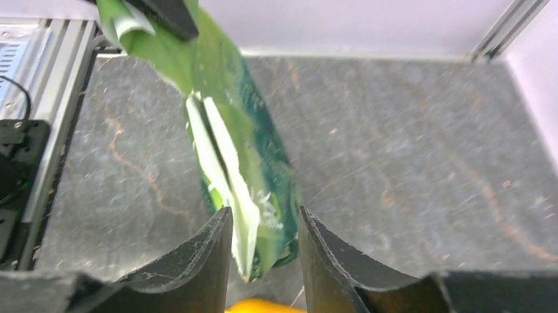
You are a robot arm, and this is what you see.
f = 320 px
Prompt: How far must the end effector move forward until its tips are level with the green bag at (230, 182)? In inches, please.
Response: The green bag at (230, 182) is 1.4 in ahead.

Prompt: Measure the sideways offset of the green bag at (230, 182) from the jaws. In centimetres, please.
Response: 2.1 cm to the left to line up with the green bag at (230, 182).

